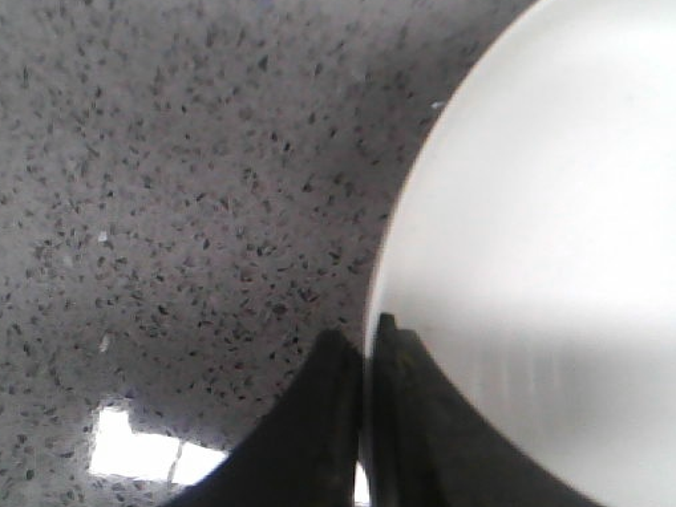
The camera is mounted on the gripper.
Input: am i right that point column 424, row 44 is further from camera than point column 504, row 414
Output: yes
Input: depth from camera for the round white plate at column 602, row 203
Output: roughly 16.7 cm
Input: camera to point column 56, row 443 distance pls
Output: roughly 18.1 cm
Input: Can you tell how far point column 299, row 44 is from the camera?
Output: roughly 18.8 cm
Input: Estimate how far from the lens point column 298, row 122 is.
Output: roughly 18.7 cm
